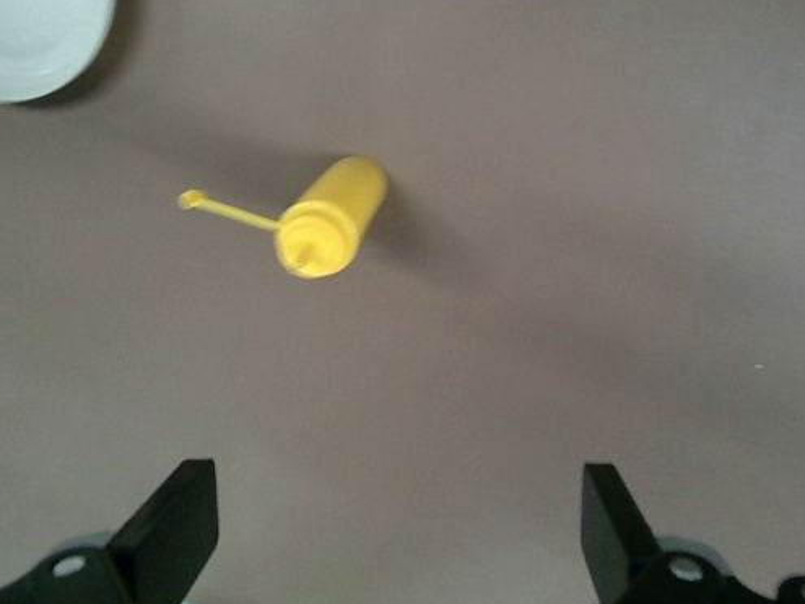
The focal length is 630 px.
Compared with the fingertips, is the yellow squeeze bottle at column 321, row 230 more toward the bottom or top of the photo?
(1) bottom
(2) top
2
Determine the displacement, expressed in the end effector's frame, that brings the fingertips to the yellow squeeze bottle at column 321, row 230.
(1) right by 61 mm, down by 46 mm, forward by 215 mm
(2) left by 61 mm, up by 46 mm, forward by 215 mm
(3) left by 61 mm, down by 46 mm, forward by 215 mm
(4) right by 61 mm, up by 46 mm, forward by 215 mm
2
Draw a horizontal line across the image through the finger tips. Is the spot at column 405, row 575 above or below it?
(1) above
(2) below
2
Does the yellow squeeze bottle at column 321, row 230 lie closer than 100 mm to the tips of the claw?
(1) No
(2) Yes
1
